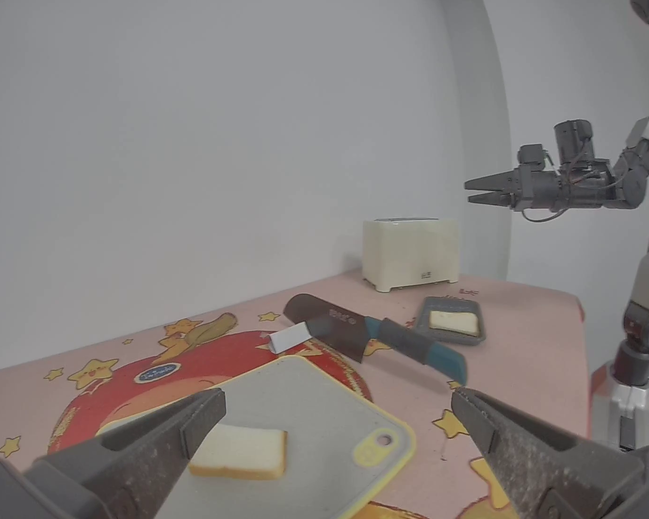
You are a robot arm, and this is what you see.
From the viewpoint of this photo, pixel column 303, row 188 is 62.2 cm away.
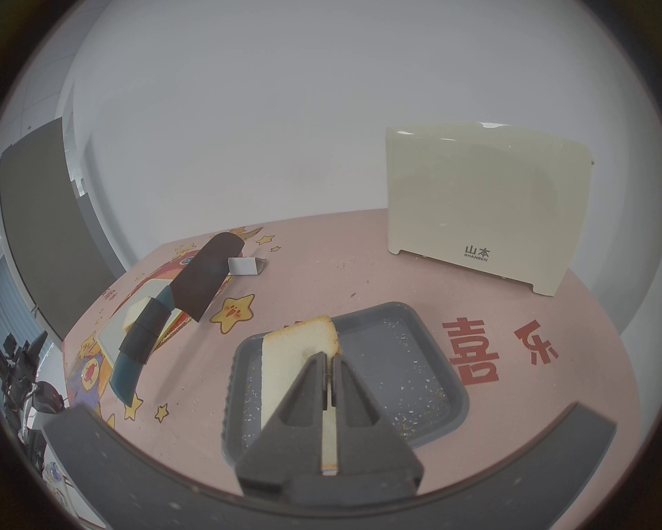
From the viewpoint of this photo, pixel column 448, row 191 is 14.9 cm away.
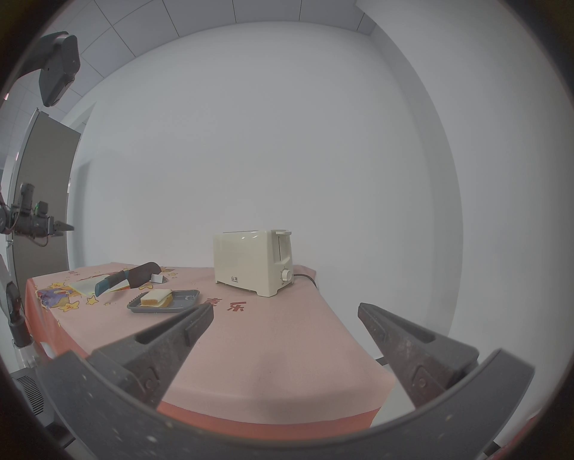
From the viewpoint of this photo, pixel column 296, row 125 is 66.2 cm away.
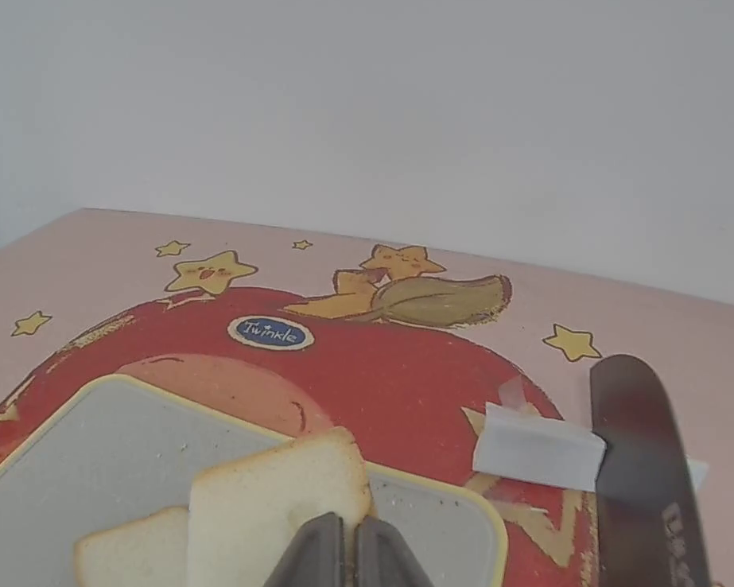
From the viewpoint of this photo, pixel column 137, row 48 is 52.2 cm away.
